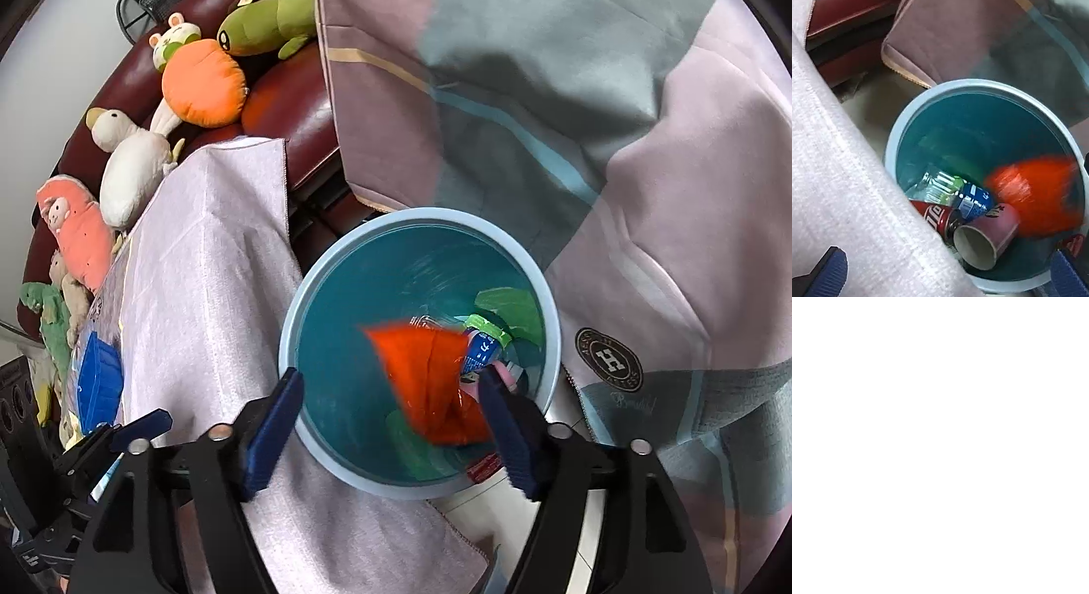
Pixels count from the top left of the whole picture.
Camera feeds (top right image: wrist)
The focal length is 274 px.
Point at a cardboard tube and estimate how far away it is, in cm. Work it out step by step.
Pixel: (986, 241)
Edges: (978, 216), (1000, 255)
Size in pixels = √((1000 − 978)² + (255 − 216)²) = 45 px
Physical size ≈ 6.1 cm
Distance = focal length × physical size ÷ size in pixels = 274 × 6.1 ÷ 45 = 37.1 cm
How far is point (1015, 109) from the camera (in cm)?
33.0
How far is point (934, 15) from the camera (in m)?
0.329
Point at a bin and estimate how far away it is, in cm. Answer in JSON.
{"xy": [901, 139], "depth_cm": 25.9}
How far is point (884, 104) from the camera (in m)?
0.781
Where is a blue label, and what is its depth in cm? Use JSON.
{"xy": [977, 201], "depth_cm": 42.1}
